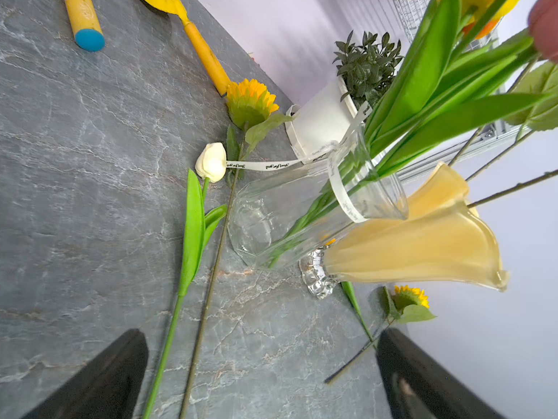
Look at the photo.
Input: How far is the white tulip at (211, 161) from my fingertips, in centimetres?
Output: 21.6 cm.
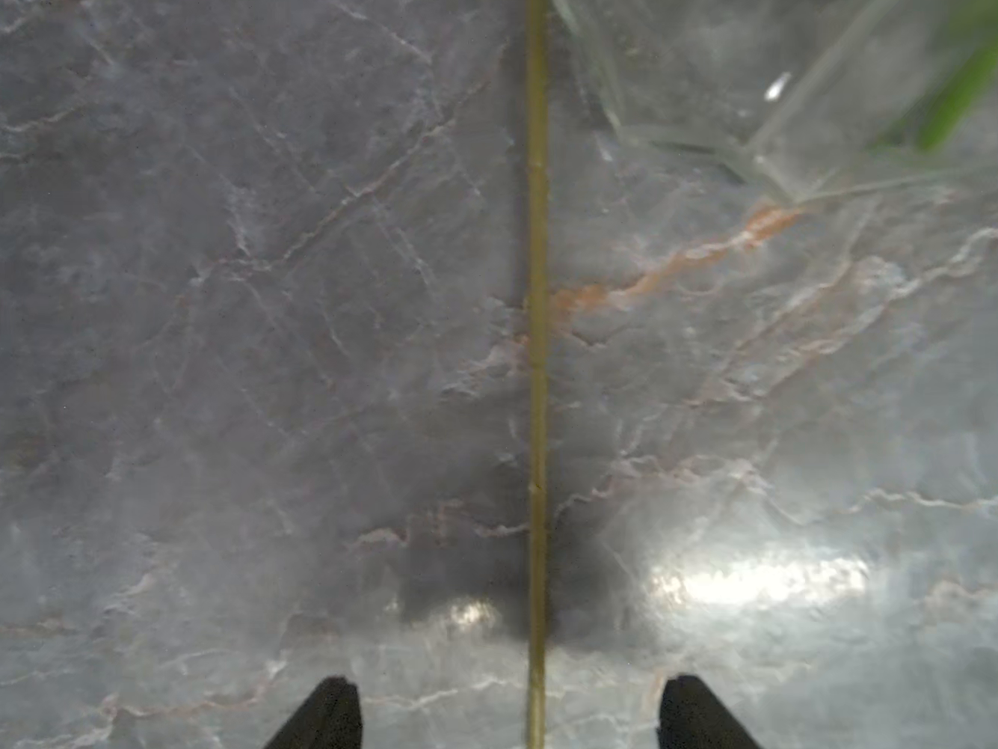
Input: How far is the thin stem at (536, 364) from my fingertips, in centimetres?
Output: 6.5 cm.
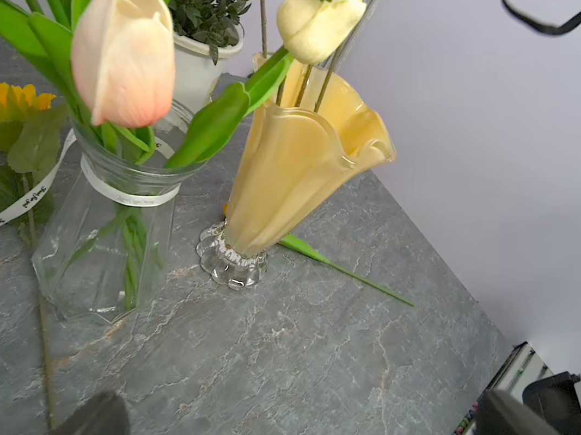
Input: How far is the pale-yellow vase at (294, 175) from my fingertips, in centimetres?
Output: 23.6 cm.
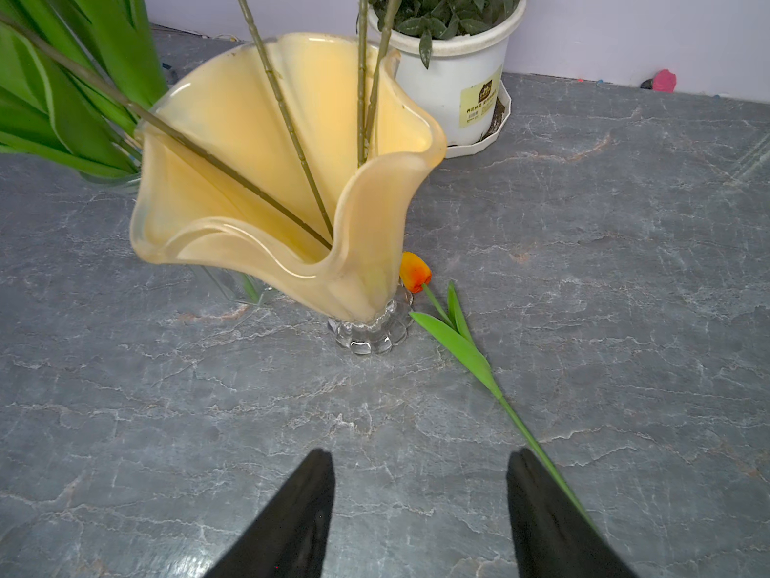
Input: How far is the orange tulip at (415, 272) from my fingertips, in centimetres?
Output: 25.3 cm.
